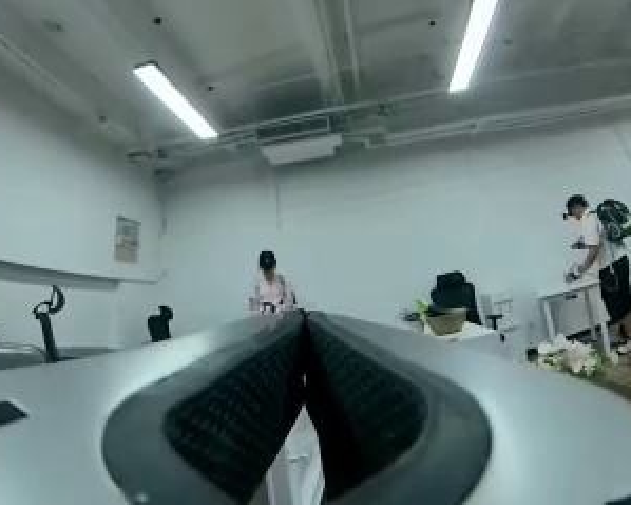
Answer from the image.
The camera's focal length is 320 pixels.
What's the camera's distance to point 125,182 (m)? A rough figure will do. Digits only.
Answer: 4.0
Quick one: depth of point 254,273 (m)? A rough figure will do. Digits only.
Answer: 4.5
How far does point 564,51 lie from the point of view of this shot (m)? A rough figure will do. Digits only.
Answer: 3.4
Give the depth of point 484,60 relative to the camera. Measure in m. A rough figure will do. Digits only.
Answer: 3.5
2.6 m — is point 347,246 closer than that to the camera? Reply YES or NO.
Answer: NO.
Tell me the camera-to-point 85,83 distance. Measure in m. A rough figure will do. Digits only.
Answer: 2.6
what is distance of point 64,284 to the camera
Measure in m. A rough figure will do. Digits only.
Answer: 3.1
